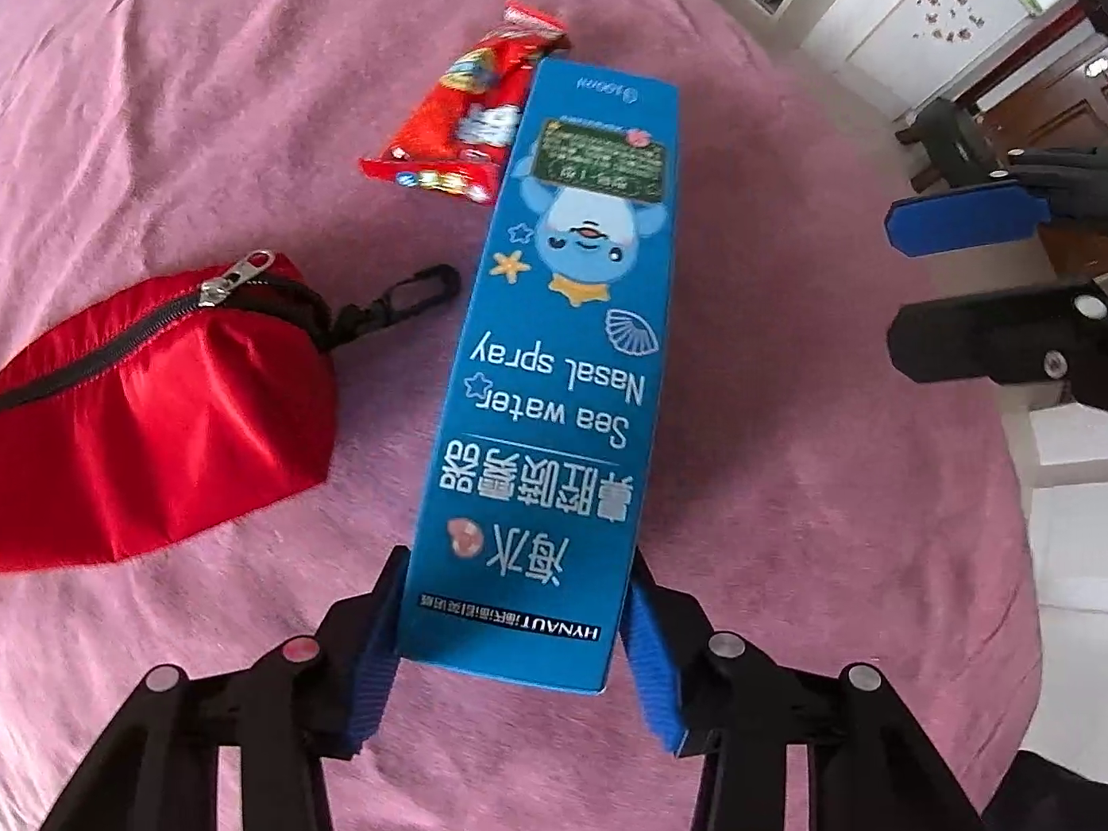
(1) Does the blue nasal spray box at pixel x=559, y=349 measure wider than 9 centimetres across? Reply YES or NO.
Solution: NO
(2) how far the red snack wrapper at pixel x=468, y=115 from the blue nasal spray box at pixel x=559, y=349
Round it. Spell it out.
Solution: ten centimetres
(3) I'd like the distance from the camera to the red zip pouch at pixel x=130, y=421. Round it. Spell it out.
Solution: twelve centimetres
